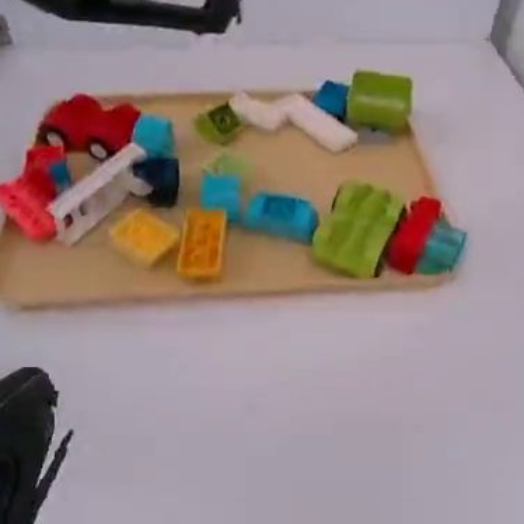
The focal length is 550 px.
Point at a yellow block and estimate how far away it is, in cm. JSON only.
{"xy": [142, 237], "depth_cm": 43.7}
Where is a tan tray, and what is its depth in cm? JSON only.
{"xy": [30, 275], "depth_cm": 42.9}
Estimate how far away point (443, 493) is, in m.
0.337
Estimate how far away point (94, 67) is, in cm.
65.6
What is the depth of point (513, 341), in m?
0.420
